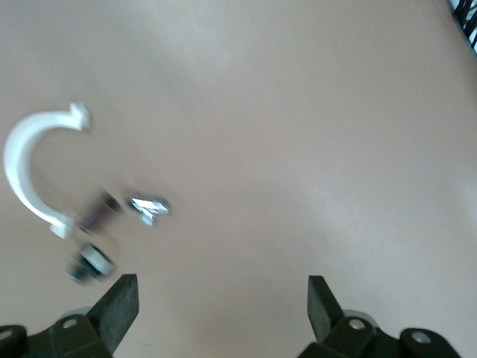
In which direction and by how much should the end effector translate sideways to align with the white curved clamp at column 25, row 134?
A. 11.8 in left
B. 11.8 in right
A
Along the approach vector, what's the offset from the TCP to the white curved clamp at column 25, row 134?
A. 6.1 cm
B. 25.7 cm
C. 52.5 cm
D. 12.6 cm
B
